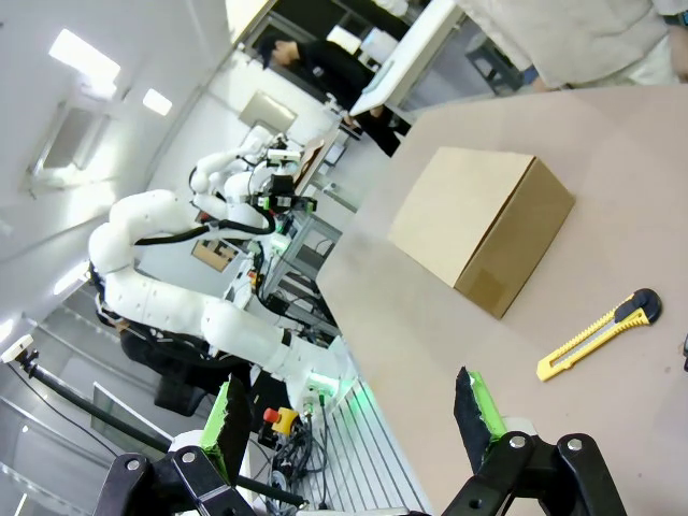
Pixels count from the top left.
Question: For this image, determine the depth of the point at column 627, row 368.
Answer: Roughly 27.7cm

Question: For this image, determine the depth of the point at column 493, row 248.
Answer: Roughly 42.9cm

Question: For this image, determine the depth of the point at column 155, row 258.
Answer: Roughly 543.7cm

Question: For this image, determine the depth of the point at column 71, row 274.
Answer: Roughly 386.2cm

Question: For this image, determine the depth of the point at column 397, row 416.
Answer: Roughly 53.0cm

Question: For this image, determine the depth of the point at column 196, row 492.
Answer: Roughly 8.7cm

